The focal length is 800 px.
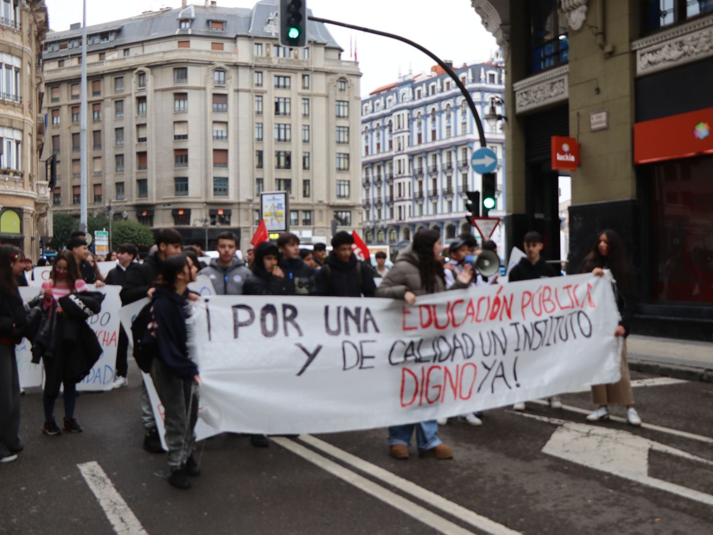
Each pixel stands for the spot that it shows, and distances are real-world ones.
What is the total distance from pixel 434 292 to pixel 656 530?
262 centimetres

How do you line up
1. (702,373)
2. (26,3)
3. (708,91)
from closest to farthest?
(702,373)
(708,91)
(26,3)

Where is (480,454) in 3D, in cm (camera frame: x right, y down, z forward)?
(102, 154, 660)

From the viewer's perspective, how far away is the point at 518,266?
8437mm

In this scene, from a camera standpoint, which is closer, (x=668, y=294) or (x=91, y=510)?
(x=91, y=510)

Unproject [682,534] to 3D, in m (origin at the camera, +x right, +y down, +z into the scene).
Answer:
(1.90, 1.56, 4.63)

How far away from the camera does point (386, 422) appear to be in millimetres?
6332

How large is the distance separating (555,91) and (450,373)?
12.6m

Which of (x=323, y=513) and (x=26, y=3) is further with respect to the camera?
(x=26, y=3)

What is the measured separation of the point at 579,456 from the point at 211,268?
12.7ft

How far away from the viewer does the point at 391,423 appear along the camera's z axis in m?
6.33

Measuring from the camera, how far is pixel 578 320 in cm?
750

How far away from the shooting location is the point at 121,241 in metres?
73.8

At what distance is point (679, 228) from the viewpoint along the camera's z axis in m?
14.8

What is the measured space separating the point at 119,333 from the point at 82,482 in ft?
14.1

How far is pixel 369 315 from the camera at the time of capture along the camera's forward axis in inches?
253

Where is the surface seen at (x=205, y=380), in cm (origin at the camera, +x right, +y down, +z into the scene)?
(-109, 81, 579)

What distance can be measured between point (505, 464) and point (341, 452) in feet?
4.54

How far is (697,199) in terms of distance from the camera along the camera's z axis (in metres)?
14.3

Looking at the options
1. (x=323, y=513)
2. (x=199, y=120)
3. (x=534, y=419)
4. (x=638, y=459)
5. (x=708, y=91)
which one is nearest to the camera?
(x=323, y=513)

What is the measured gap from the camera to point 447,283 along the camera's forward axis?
913cm

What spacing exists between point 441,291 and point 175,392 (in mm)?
2294

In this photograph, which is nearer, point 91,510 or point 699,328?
point 91,510
